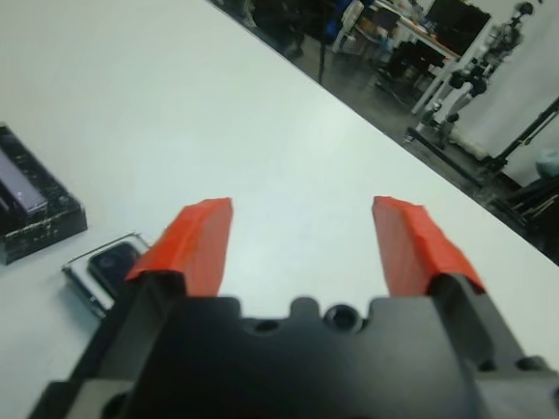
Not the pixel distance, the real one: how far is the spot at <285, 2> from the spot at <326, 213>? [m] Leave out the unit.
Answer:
2.651
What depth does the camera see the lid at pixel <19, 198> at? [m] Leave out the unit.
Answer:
0.204
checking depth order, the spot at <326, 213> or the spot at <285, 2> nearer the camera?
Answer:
spot at <326, 213>
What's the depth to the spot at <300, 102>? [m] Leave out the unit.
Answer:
0.549
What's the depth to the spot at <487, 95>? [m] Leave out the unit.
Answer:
2.743
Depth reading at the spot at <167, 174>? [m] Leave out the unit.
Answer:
0.305
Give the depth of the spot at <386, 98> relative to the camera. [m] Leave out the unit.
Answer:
3.285
